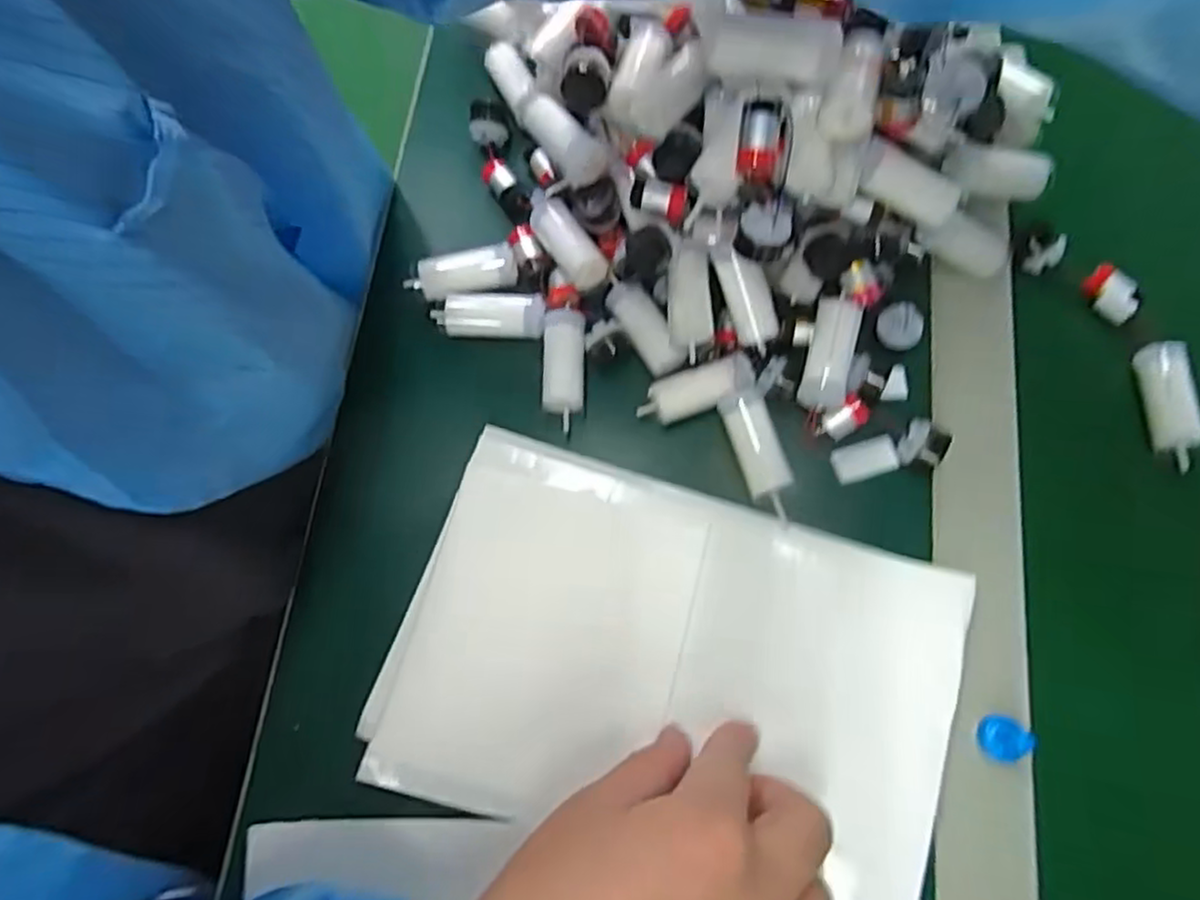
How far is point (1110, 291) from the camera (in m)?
0.35
